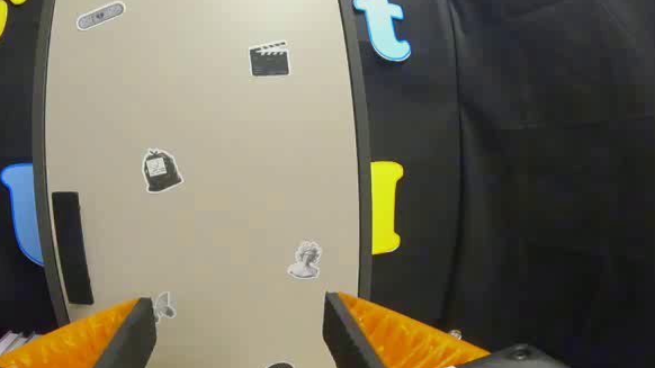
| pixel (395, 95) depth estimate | 41.4 in |
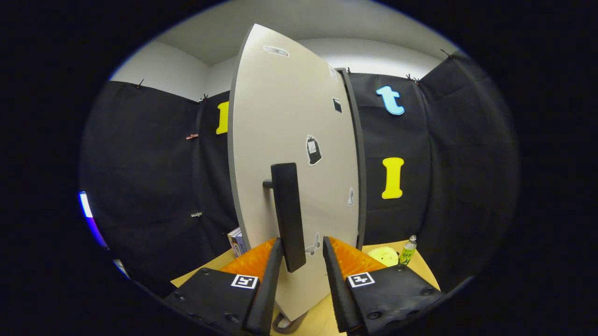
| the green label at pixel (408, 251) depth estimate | 17.0 in |
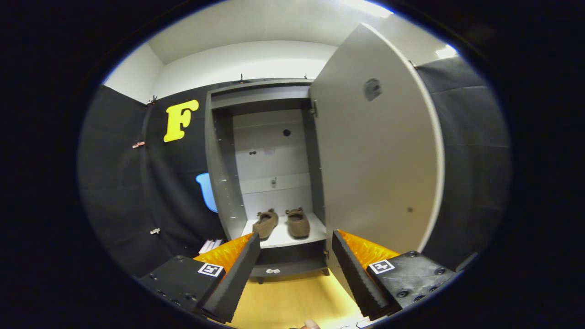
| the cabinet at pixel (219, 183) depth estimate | 16.7 in |
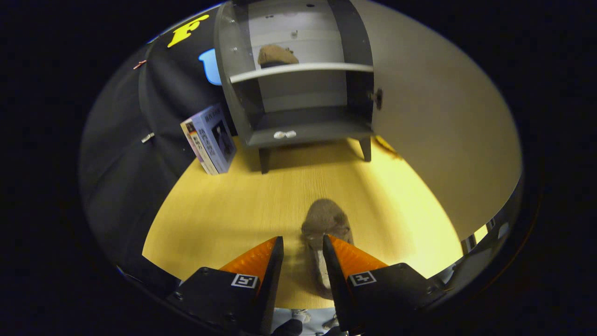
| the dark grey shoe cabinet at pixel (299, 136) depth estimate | 14.8 in |
